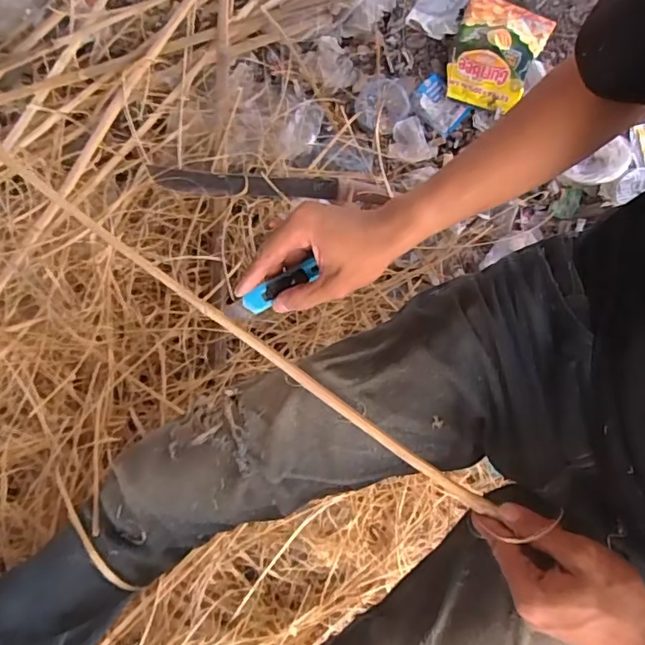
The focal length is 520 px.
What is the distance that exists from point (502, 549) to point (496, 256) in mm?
496

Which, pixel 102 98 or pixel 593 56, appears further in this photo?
pixel 102 98

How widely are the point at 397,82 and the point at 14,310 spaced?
69.2 centimetres

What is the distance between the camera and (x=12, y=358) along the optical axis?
0.85m

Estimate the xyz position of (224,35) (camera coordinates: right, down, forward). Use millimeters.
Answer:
(-154, -485, 874)

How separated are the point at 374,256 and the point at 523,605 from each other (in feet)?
0.94

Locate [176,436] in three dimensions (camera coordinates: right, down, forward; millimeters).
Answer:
(-130, 105, 533)

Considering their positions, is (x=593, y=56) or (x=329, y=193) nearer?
(x=593, y=56)

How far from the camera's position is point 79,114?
0.92 m

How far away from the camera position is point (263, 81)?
0.88m

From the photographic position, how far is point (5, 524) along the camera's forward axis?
82.0cm

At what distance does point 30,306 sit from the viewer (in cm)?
88.3

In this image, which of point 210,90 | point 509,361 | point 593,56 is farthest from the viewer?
point 210,90

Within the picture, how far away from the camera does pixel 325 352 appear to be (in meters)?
0.52

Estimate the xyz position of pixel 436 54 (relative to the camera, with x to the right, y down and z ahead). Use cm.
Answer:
(19.6, -45.2, 81.4)

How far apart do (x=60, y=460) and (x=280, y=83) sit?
659mm

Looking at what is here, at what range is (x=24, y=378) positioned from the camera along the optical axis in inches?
33.44

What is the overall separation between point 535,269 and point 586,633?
0.29 meters

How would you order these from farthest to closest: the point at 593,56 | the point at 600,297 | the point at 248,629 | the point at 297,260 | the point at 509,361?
1. the point at 248,629
2. the point at 297,260
3. the point at 509,361
4. the point at 600,297
5. the point at 593,56

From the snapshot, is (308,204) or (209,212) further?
(209,212)

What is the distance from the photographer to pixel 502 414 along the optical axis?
0.44m

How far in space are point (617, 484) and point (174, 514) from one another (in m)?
0.40

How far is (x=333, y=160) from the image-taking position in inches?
32.62
